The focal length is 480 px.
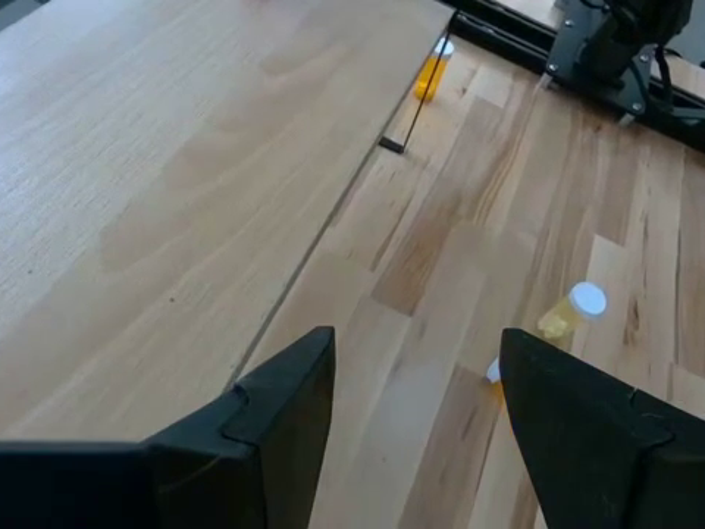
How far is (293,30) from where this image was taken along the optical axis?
0.977 ft

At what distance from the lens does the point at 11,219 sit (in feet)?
0.676

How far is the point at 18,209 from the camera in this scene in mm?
209

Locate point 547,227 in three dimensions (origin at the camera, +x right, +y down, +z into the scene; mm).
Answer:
(188, -36, 448)

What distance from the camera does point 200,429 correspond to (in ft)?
0.205

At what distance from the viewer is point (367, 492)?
31.0cm

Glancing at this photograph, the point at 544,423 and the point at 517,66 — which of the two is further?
the point at 517,66

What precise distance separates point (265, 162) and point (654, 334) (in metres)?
0.372

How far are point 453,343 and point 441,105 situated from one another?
10.71 inches

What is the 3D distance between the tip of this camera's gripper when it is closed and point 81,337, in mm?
144

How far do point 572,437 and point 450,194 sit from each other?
1.286 ft

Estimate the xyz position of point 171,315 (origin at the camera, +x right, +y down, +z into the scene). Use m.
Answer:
(-0.073, 0.021, 0.197)

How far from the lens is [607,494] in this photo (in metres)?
0.064

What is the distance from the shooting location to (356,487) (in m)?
0.311

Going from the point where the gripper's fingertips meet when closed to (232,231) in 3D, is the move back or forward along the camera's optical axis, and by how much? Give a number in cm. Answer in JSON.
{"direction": "forward", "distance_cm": 11.2}

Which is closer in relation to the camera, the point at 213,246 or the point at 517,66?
the point at 213,246

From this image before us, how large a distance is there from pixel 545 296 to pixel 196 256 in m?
0.310

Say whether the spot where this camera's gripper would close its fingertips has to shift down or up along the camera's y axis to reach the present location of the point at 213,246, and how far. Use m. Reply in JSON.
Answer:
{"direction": "up", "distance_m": 0.028}

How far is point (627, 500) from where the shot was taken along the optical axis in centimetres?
6.0

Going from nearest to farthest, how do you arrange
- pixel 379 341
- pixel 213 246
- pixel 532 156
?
pixel 213 246
pixel 379 341
pixel 532 156

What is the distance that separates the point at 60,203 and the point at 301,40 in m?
0.168

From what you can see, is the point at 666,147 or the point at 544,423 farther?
the point at 666,147

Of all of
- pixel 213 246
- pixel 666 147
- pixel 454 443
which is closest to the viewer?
pixel 213 246

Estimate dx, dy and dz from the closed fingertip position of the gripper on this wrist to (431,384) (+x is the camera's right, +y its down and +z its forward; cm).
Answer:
(4.2, 7.0, 24.5)

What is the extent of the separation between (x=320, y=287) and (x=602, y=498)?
1.048 feet

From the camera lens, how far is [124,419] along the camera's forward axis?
17.5 cm

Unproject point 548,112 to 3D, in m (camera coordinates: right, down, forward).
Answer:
(0.226, -0.175, 0.534)
